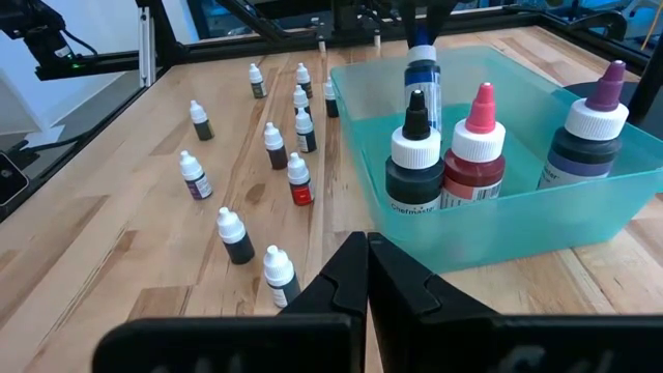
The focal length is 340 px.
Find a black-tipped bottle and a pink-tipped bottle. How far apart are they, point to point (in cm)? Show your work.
Black-tipped bottle: at (415, 165), depth ≈ 18.9 cm
Pink-tipped bottle: at (474, 164), depth ≈ 18.4 cm
Difference across the image ≈ 3.1 cm
Depth difference = 18.9 - 18.4 = 0.5 cm
Straight-line distance = sqrt(difference across the image^2 + depth difference^2) = sqrt(3.1^2 + 0.5^2) = 3.1 cm
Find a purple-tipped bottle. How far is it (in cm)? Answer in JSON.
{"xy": [585, 146], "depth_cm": 19.2}
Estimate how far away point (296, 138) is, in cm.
39.4
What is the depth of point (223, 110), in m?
0.48
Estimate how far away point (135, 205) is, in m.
0.32
